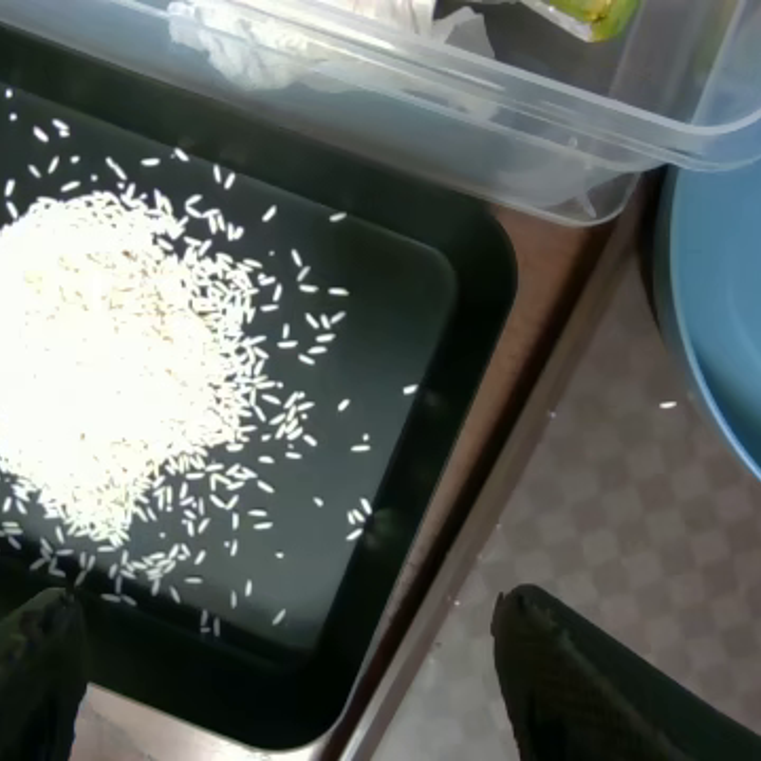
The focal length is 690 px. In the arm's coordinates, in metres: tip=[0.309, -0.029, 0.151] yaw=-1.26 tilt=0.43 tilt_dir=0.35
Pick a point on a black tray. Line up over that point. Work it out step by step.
Black tray: at (258, 683)
Spot straight below the gripper: (288, 461)
Offset right in the picture ≈ -0.011 m
Offset up in the picture ≈ -0.084 m
Picture right, in the arm's axes = (cos(yaw), sin(yaw)) = (cos(-1.26), sin(-1.26)) = (0.306, -0.952)
Picture up, in the arm's axes = (-sin(yaw), cos(yaw)) = (0.952, 0.306)
Move = offset right × picture right + offset up × picture up = -0.011 × (0.306, -0.952) + (-0.084) × (0.952, 0.306) = (-0.083, -0.015) m
New position = tip + move = (0.309, -0.029) + (-0.083, -0.015) = (0.226, -0.044) m
Length of the move = √((-0.083)² + (-0.015)²) = 0.084 m
Lined up to begin with (within 0.02 m)? 0.084 ≥ 0.02, so no
